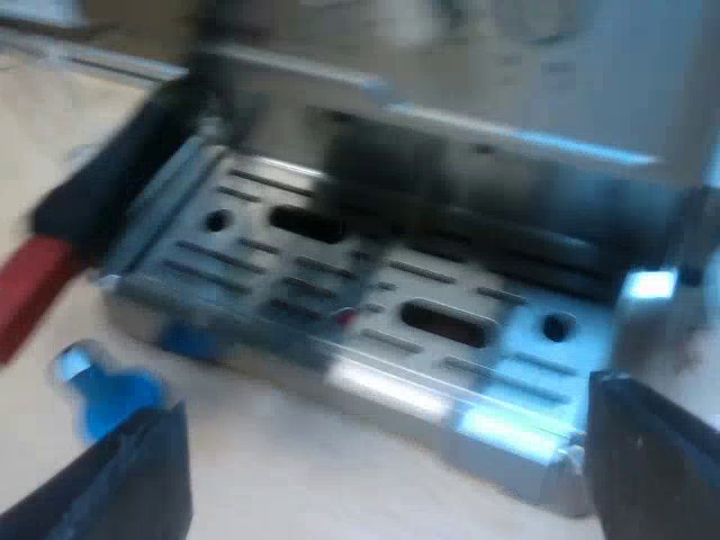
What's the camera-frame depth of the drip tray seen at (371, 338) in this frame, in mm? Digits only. 377
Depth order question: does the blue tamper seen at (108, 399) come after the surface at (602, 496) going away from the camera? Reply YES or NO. YES
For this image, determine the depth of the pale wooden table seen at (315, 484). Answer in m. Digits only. 0.393
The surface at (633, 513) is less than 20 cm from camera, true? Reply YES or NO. YES
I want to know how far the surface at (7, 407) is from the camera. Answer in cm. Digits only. 45.2
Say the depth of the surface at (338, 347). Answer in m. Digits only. 0.377
